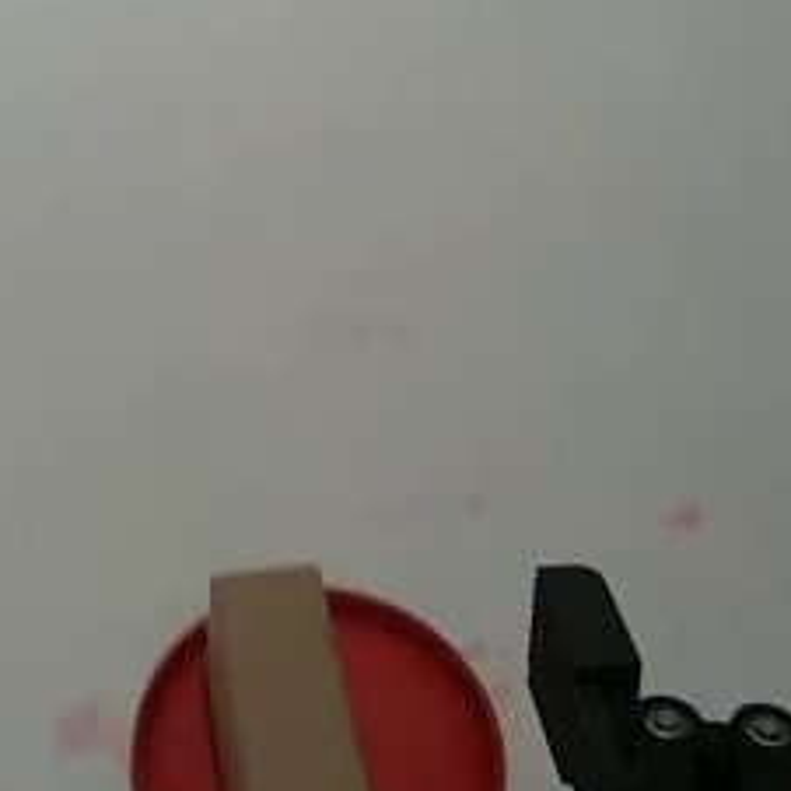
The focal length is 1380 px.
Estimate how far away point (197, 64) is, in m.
0.379
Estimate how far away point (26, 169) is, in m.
0.349
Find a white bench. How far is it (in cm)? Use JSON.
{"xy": [141, 131], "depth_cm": 36.1}
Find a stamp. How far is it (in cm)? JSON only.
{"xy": [281, 747], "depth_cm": 20.5}
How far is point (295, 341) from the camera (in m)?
0.317
